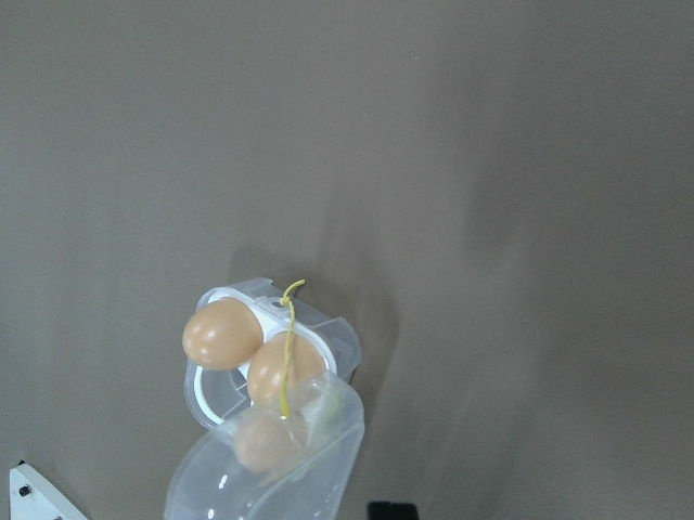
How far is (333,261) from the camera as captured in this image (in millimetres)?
296

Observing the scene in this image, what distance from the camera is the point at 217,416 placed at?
337mm

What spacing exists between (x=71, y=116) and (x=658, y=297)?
0.420 metres

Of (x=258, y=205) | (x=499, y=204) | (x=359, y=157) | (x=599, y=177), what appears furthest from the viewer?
(x=258, y=205)

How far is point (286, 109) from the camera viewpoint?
292 millimetres

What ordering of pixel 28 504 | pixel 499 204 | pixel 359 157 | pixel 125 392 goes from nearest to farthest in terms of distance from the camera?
1. pixel 499 204
2. pixel 359 157
3. pixel 125 392
4. pixel 28 504

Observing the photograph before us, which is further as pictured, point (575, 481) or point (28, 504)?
point (28, 504)

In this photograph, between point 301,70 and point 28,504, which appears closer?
point 301,70

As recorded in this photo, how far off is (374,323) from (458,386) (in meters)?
0.057

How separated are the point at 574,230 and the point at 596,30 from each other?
8.3cm

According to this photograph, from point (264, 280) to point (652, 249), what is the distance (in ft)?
0.711

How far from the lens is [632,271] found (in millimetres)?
216

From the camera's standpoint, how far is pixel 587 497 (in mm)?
245

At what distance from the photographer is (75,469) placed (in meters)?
0.512

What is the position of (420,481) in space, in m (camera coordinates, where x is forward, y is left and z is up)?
(0.295, -0.042, -0.131)

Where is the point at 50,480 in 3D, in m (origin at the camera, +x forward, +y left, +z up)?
(0.549, 0.328, -0.245)

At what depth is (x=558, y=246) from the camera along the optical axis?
230 millimetres

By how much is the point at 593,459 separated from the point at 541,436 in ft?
0.082

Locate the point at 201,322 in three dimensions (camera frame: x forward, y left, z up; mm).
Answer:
(285, 84, -36)

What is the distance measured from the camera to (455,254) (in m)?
0.256

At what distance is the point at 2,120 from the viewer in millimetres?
453

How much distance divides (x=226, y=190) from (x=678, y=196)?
0.249 meters
